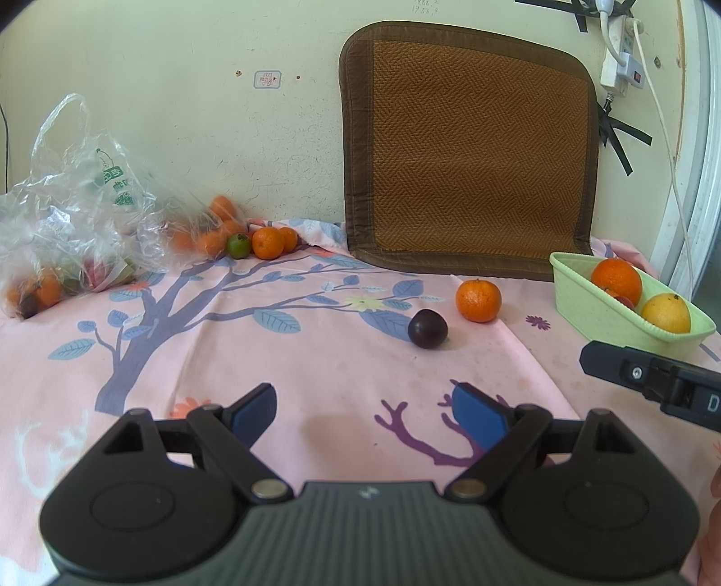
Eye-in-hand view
(1) If you scanned the image starting at its left edge, which would you reach last, the green fruit at (238, 246) or the dark purple plum?
Solution: The dark purple plum.
(2) After turning this image a quarter turn clockwise, is the green fruit at (238, 246) above or below the small tangerine at (478, 300)?
Solution: Above.
(3) Should the operator aim the camera further left or right to frame the small tangerine at (478, 300) in the middle?
Solution: Right.
(4) Which of the dark purple plum or the green fruit at (238, 246) could the wrist camera touch with a shorter straight move?
Solution: The dark purple plum.
